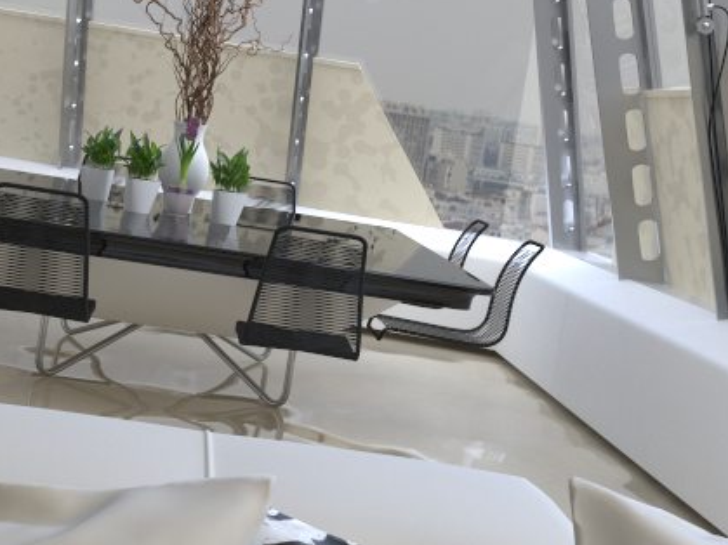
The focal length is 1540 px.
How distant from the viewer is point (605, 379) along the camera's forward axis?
7325 millimetres

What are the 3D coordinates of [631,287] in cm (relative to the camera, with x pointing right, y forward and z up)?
(137, 794, -7)

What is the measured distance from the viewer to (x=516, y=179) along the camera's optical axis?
1013 centimetres

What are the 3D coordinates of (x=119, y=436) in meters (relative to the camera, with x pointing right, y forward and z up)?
(-0.31, 1.95, -0.21)

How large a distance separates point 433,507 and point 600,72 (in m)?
6.46

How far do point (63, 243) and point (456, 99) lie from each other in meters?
4.62

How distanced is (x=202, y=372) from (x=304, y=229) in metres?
2.26

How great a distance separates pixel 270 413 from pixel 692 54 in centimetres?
240

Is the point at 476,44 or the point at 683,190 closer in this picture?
the point at 683,190

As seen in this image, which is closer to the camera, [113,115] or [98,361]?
[98,361]

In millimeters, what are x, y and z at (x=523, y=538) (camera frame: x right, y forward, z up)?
(186, 1817, -310)

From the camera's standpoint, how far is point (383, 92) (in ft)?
33.1

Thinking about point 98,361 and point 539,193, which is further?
point 539,193

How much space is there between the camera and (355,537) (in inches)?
68.5

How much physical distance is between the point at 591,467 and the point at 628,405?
37 centimetres

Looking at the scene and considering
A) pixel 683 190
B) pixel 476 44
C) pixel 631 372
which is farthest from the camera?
pixel 476 44

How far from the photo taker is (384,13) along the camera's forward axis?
32.5ft

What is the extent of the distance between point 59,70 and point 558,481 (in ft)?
17.6

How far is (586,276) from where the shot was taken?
28.0ft

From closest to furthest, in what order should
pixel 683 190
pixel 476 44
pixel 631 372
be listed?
pixel 631 372 → pixel 683 190 → pixel 476 44

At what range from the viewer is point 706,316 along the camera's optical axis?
683cm

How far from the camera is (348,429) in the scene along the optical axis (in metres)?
6.72

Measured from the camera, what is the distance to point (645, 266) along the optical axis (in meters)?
8.22
